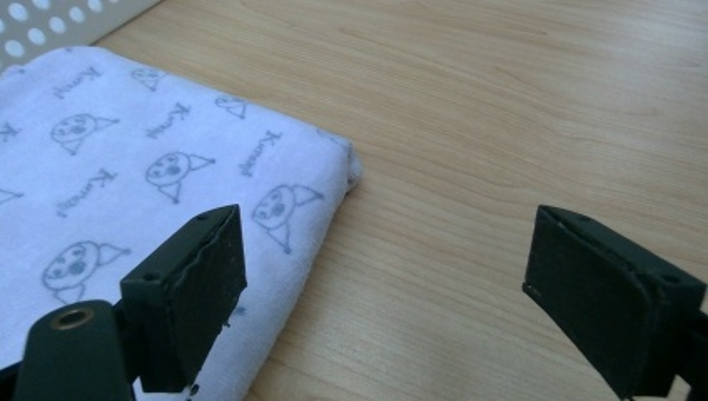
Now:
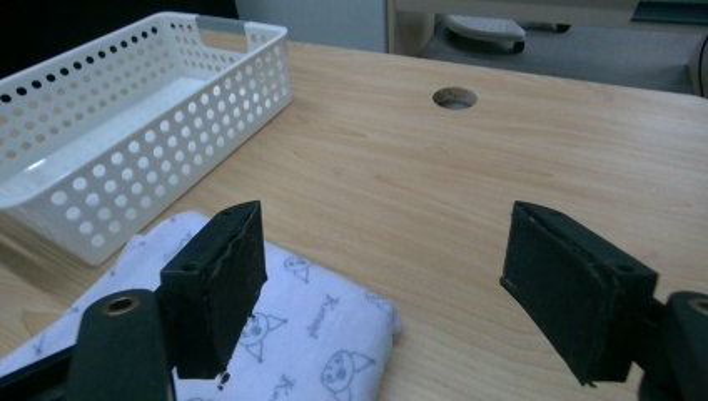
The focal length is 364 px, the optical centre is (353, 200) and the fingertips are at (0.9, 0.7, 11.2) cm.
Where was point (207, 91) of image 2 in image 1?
out of view
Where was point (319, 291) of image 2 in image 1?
[258, 127]
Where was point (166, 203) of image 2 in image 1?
[71, 43]
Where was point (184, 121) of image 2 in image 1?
out of view
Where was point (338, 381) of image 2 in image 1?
[274, 217]
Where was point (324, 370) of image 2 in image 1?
[257, 207]
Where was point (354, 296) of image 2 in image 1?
[302, 130]
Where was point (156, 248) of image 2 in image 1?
[42, 79]
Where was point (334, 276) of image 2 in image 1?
[278, 114]
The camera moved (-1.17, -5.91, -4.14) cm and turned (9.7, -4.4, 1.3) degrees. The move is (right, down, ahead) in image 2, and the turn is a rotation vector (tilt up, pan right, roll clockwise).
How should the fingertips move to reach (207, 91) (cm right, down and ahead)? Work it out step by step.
In image 1: out of view, so can't triangulate
Depth by eye ≈ 31.2 cm
Right of the camera = (x - centre x) * depth / focal length = (207 - 353) * 31.2 / 364 = -12.5 cm
Down from the camera = (y - centre y) * depth / focal length = (91 - 200) * 31.2 / 364 = -9.3 cm
Offset = (right, down, depth) - fingertips = (-12.5, -9.3, 31.2) - (0.9, 0.7, 11.2) = (-13.4, -10.0, 20.0) cm
Would closing now pinch that exact spot? no
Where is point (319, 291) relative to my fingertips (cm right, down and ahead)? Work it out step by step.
In image 1: (258, 127)
Lens distortion: small
With the camera's turn undone = (258, 127) rotated by (-9.7, 4.4, -1.3) degrees = (288, 192)
Disparity in y = 192 - 291 = -99 px
Pixels from centre = 192 - 200 = -8 px
Depth = (focal length * move down - pixels from centre * move ahead) / disparity = (364 * (-5.91) - (-8) * (-4.14)) / (-99) = (-2151.24 - 33.12) / (-99) = -2184.36 / (-99) = 22.1 cm
Right of the camera = (x - centre x) * depth / focal length = (319 - 353) * 22.1 / 364 = -2.1 cm
Down from the camera = (y - centre y) * depth / focal length = (291 - 200) * 22.1 / 364 = 5.5 cm
Offset = (right, down, depth) - fingertips = (-2.1, 5.5, 22.1) - (0.9, 0.7, 11.2) = (-3.0, 4.8, 10.9) cm
Would closing now pinch that exact spot? no
